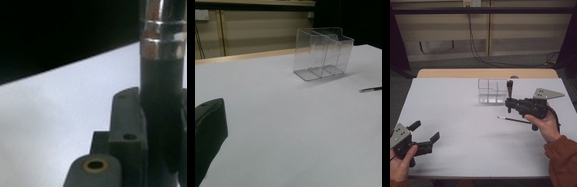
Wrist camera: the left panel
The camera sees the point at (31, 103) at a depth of 47 centimetres.
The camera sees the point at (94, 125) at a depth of 39 centimetres.
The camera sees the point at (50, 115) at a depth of 43 centimetres.
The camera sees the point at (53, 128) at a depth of 40 centimetres.
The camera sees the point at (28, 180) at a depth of 33 centimetres.
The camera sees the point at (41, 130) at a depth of 41 centimetres.
